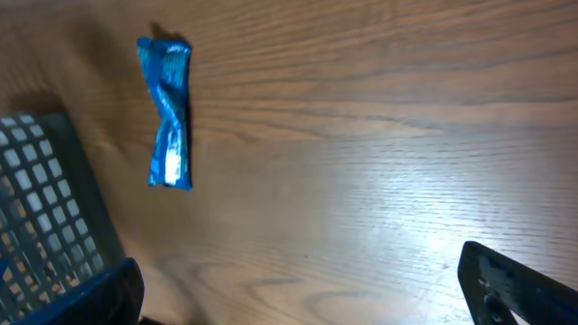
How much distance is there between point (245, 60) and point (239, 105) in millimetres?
48

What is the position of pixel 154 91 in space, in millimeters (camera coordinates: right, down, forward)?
(-146, -77, 339)

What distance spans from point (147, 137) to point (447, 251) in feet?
1.273

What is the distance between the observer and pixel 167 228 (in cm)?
49.7

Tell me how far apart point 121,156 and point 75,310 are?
18.40 inches

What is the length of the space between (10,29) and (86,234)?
13.94 inches

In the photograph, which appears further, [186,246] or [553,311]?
[186,246]

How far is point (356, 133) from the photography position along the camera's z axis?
0.921 ft

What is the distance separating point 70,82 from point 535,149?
581mm

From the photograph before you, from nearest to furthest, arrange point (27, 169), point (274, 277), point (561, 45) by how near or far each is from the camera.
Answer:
point (561, 45) → point (274, 277) → point (27, 169)

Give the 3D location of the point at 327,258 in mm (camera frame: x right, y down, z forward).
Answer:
(43, 108, 354)

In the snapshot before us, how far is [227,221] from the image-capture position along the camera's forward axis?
416 millimetres

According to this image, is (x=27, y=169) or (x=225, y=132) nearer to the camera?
(x=225, y=132)

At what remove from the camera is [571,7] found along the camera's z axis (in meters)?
0.183

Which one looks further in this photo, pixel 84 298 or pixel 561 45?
pixel 561 45

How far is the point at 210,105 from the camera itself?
35.4 centimetres

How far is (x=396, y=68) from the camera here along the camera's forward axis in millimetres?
243

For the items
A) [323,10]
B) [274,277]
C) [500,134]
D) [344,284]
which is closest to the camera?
[500,134]

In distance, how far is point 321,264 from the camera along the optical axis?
0.362 m

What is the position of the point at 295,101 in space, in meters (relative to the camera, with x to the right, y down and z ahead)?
(0.006, -0.058, 0.298)

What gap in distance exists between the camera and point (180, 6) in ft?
1.055

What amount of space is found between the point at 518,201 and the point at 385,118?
0.119 metres

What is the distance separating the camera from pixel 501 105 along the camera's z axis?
0.718 feet
